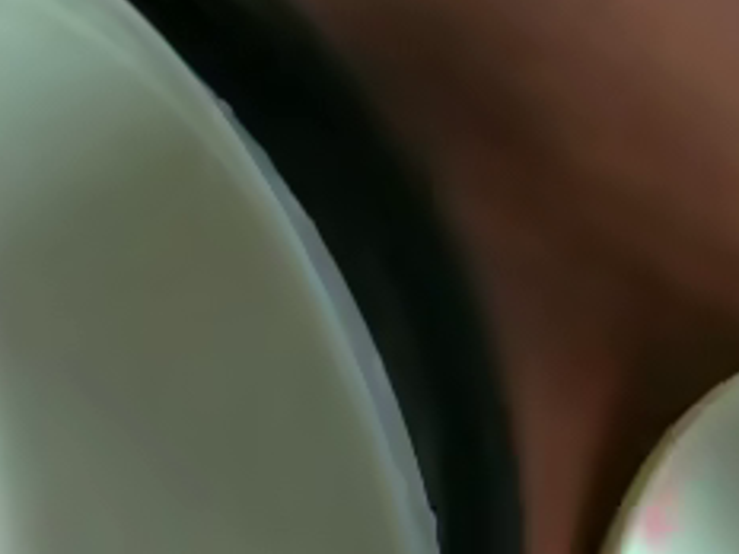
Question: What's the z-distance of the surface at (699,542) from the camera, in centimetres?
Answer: Depth: 29.0 cm.

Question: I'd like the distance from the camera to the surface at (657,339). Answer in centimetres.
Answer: Roughly 31.1 cm from the viewpoint.

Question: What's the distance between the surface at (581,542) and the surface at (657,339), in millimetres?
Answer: ~67 mm

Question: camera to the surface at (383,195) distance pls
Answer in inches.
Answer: Around 11.6 in.

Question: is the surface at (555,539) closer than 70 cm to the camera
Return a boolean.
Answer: True

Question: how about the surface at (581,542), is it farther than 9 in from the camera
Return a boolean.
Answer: True

